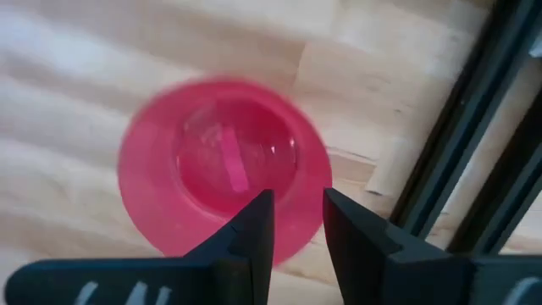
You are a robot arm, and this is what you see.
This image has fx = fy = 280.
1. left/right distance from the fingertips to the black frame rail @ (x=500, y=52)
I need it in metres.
0.121 metres right
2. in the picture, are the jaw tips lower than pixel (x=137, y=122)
yes
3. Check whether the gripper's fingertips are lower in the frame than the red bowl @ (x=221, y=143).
yes
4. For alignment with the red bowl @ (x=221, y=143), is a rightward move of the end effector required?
no
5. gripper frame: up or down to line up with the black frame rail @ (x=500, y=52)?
up
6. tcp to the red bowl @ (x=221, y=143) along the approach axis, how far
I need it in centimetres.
approx. 8.1 centimetres
